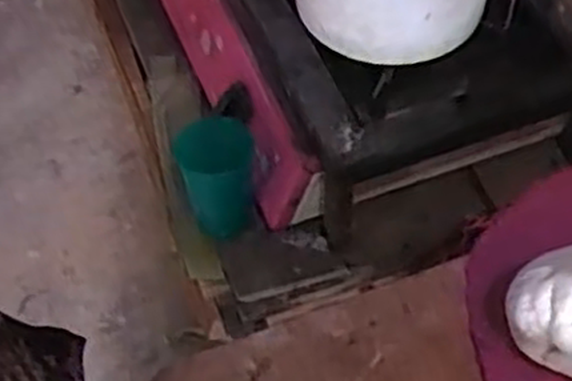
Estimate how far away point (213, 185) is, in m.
0.826
